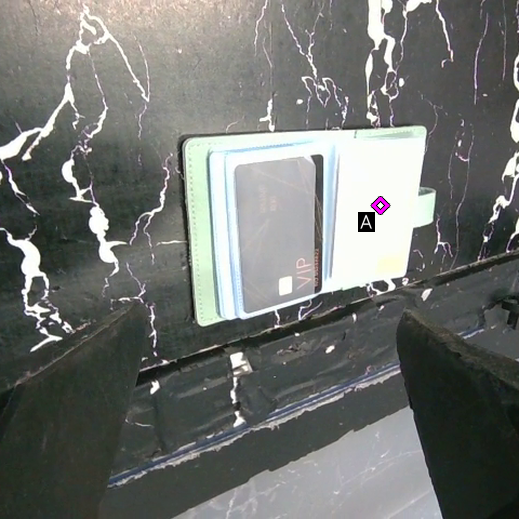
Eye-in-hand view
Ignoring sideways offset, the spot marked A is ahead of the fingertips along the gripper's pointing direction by 11cm.
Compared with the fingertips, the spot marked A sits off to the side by 7cm right.
